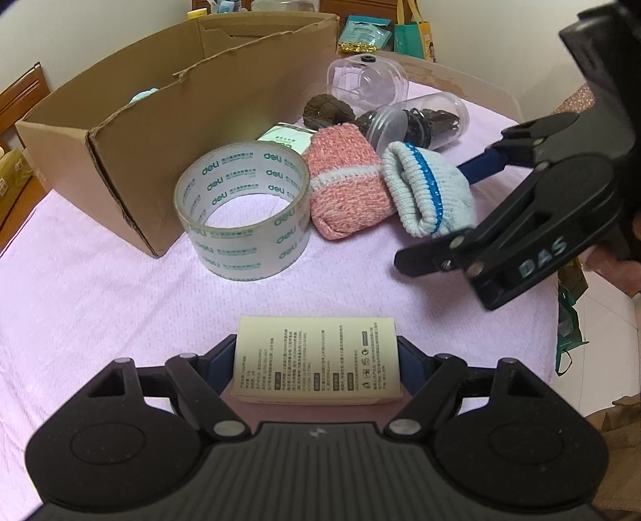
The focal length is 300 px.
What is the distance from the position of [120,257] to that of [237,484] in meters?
0.202

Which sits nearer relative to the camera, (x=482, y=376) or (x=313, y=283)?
(x=482, y=376)

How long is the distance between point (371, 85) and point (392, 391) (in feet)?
0.799

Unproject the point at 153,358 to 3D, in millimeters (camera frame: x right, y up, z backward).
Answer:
(-95, -52, -150)

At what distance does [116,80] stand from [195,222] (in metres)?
0.277

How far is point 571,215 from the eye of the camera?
0.081m

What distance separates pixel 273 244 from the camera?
159 mm

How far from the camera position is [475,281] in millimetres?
102

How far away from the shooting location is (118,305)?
6.54 inches

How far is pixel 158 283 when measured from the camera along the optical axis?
17.6 centimetres

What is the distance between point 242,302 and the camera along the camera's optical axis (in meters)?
0.172

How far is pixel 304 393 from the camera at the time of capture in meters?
0.120

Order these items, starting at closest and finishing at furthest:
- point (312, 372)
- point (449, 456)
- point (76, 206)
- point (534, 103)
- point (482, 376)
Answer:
point (449, 456) < point (482, 376) < point (312, 372) < point (76, 206) < point (534, 103)

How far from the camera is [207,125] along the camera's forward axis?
0.168 metres

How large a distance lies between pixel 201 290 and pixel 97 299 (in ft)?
0.278

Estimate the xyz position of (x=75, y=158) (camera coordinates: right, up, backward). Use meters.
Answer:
(-0.139, 0.064, -0.120)

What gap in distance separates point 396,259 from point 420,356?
0.226 ft

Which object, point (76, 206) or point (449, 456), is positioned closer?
point (449, 456)

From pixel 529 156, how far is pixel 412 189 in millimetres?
88

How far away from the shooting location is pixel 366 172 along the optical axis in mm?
187

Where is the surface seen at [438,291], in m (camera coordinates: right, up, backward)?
(0.076, -0.014, -0.176)

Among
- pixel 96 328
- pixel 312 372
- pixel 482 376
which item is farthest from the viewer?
pixel 96 328

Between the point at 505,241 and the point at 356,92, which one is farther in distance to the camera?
the point at 356,92
